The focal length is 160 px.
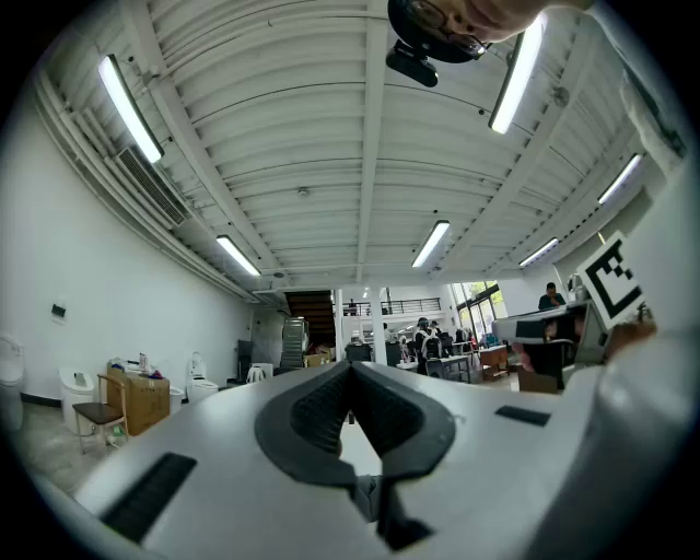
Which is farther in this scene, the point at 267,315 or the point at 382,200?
the point at 267,315

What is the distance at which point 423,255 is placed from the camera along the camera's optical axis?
2.683m

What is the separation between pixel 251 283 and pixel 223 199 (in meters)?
2.979

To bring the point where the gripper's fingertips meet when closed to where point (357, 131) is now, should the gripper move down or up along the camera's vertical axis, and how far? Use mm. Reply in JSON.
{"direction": "up", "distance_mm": 1437}

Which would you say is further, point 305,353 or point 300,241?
point 305,353

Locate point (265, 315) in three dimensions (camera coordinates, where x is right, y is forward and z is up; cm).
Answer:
(-283.5, 521.7, -126.1)

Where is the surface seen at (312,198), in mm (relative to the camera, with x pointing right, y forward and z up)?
(-460, 1956, 1022)

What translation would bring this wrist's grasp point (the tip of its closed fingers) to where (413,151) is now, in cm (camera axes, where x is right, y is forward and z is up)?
(68.0, 130.4, 139.2)

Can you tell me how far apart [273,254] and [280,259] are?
0.722ft

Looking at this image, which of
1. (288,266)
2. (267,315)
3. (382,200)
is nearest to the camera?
(382,200)

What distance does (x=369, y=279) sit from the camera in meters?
4.088

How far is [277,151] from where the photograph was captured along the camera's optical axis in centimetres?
135.2

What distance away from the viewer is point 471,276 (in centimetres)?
418.0

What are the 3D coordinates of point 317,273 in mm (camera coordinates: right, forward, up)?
(-740, 3930, 113)

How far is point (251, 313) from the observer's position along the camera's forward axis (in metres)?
4.726

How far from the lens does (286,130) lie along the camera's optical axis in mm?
1175

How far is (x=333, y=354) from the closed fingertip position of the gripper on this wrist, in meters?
4.154

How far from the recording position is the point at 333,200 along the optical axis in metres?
2.015

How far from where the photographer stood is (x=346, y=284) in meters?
3.995

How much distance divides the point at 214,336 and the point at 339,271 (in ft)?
10.858

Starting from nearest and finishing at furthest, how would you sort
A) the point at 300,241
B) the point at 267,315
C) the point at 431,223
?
the point at 431,223 → the point at 300,241 → the point at 267,315

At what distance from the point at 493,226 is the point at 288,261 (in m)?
4.153

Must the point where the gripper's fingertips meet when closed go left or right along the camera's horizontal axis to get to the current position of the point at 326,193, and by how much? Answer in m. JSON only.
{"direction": "left", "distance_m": 0.278}

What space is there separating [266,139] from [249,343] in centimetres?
486.7

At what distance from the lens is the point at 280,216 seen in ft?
7.131

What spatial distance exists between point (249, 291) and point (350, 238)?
3220mm

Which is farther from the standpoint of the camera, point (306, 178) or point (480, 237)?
point (480, 237)
